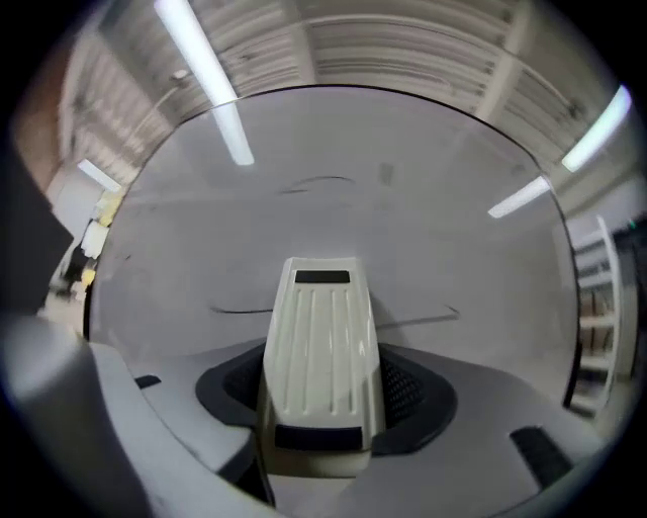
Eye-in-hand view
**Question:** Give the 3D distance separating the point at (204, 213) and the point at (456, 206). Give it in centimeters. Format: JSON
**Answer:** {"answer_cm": 25.9}

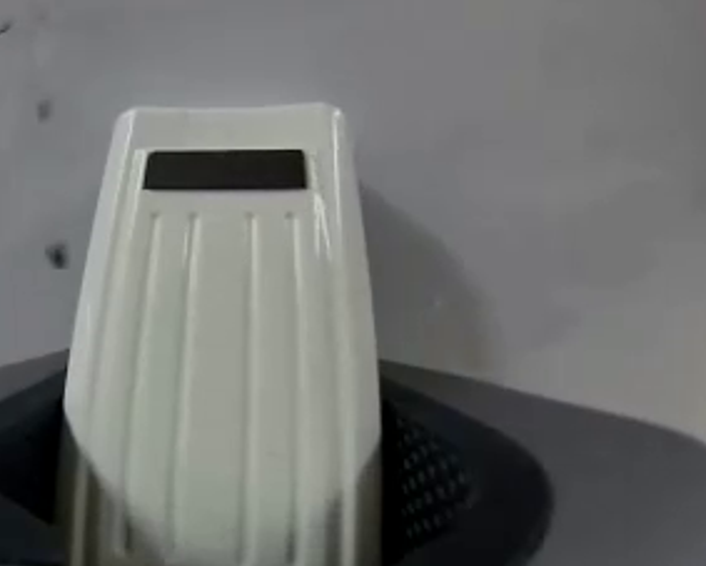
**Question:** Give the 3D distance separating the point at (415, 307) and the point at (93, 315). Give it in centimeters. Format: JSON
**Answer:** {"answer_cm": 9.0}

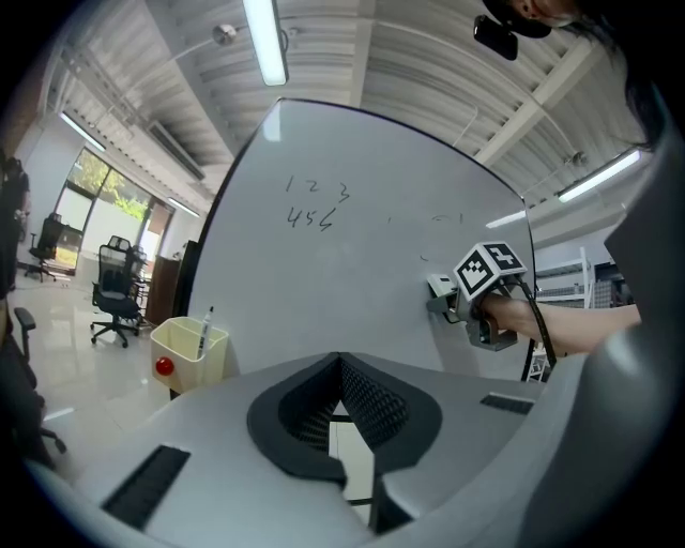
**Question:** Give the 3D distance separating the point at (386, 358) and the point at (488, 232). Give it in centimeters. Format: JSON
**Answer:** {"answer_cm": 51.8}

